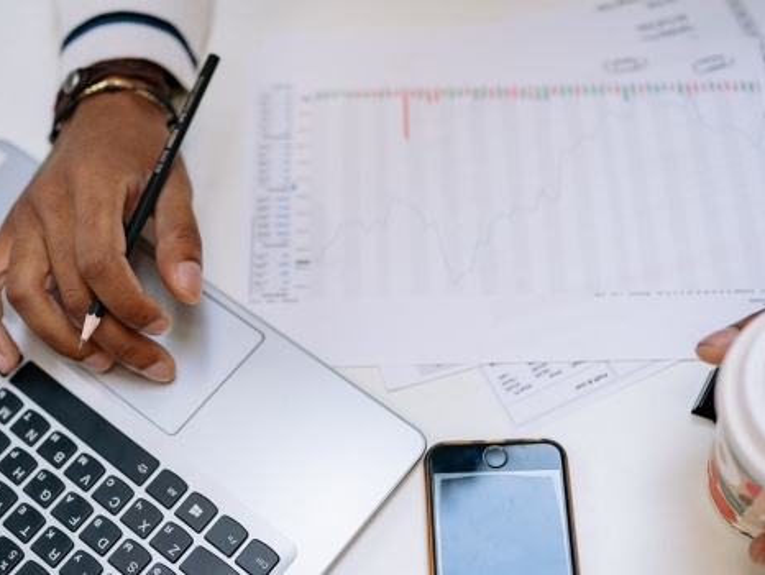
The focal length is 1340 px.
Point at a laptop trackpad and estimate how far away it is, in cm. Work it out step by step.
Pixel: (192, 354)
Endpoints: (151, 421), (214, 299)
Apparent size = √((214 − 151)² + (421 − 299)²) = 137 px
Actual size ≈ 6.8 cm
Distance = focal length × actual size / apparent size = 1340 × 6.8 / 137 = 66.5 cm
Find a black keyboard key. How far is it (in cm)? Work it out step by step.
Pixel: (86, 423)
Endpoints: (17, 370), (148, 473)
Apparent size = √((148 − 17)² + (473 − 370)²) = 167 px
Actual size ≈ 8.1 cm
Distance = focal length × actual size / apparent size = 1340 × 8.1 / 167 = 65.0 cm
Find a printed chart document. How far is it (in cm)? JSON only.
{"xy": [519, 194], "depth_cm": 71.9}
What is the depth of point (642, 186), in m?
0.713
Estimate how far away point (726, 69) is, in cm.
74.1
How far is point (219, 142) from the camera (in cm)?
74.5
